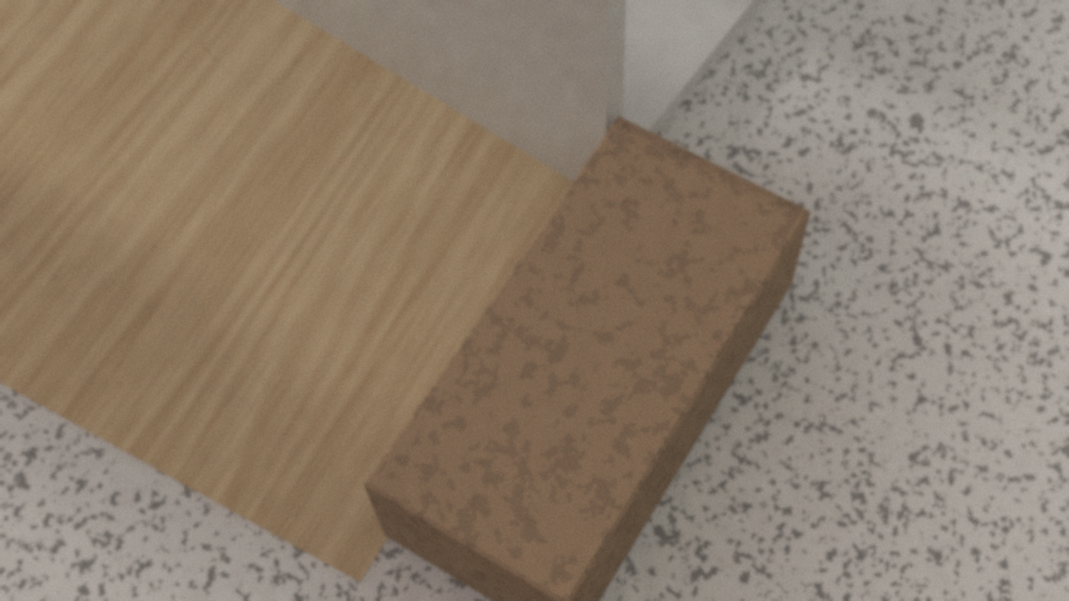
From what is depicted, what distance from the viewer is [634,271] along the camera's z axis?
32.8 cm

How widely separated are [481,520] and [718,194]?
0.289 ft

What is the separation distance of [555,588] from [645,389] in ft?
0.148

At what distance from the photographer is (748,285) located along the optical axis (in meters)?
0.326

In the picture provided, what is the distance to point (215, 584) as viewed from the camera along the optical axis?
34.0 centimetres

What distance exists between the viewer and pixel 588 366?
319 millimetres

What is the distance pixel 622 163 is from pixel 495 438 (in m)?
0.069

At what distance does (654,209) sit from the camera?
0.334m

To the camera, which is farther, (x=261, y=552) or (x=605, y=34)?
(x=261, y=552)

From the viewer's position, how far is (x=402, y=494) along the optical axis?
0.309 m

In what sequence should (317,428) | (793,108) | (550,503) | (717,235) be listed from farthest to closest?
(793,108)
(317,428)
(717,235)
(550,503)

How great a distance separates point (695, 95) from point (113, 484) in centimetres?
16.9

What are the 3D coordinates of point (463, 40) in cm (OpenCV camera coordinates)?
(-1.6, -6.0, 35.8)

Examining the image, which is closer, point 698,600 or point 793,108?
point 698,600

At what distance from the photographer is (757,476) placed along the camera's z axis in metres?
0.346

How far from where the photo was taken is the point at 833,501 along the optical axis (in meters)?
0.343

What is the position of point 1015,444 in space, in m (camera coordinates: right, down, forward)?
(0.108, 0.032, 0.347)

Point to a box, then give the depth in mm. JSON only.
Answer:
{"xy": [590, 373], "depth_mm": 318}
